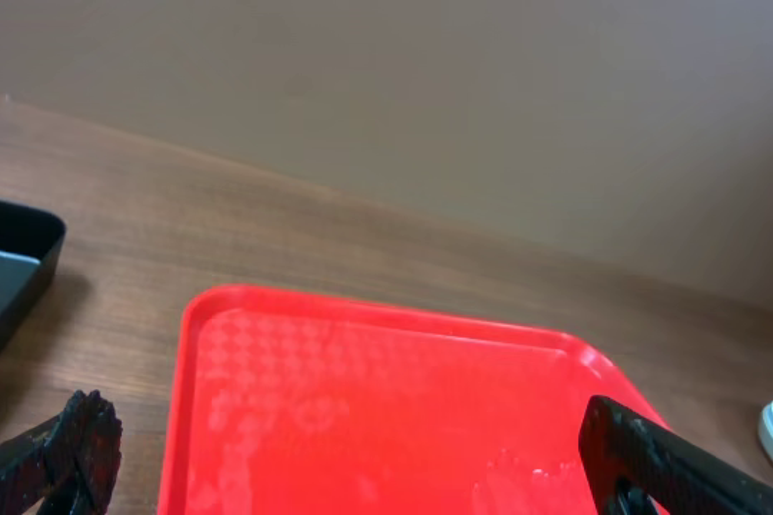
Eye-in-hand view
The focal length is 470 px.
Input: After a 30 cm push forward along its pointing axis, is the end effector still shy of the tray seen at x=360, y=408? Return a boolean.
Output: False
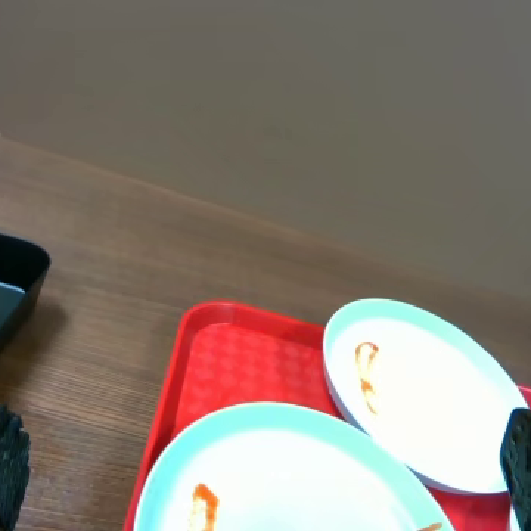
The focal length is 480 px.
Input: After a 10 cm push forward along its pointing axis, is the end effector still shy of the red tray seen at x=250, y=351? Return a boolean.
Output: True
